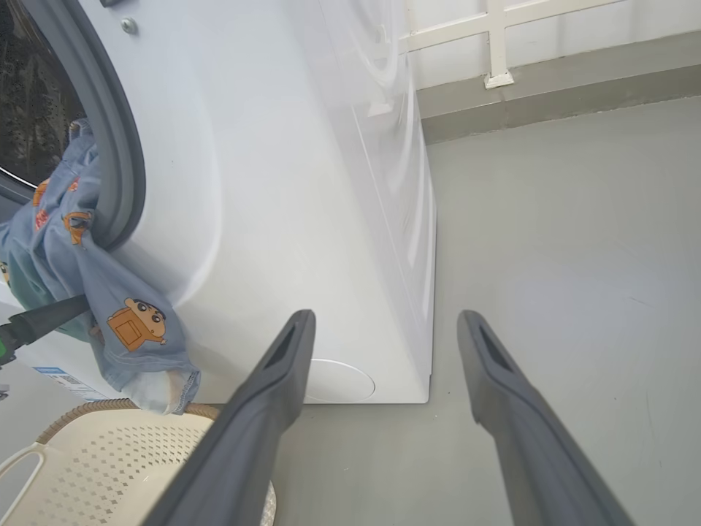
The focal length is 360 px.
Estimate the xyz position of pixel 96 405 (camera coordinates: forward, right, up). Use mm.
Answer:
(418, -293, -164)

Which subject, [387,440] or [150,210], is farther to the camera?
[387,440]

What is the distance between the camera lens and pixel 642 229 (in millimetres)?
497

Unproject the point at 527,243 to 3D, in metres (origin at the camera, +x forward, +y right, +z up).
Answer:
(0.557, 0.287, 0.032)

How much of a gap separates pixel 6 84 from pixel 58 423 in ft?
1.50

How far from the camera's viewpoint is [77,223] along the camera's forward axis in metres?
0.30

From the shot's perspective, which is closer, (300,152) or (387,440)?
(300,152)

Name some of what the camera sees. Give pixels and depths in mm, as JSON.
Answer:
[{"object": "grey gasket", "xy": [105, 132], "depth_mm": 242}]

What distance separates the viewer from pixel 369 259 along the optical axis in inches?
10.08

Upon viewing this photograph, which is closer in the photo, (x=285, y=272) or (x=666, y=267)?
(x=285, y=272)

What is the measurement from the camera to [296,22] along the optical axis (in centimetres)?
16.6

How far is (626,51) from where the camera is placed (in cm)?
75.6

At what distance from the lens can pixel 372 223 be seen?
25.3 cm

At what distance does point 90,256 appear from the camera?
0.31 m

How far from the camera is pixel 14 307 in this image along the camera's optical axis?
1.306ft

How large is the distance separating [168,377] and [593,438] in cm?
43.2

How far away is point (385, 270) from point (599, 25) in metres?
0.93

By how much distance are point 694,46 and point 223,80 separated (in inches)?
40.58
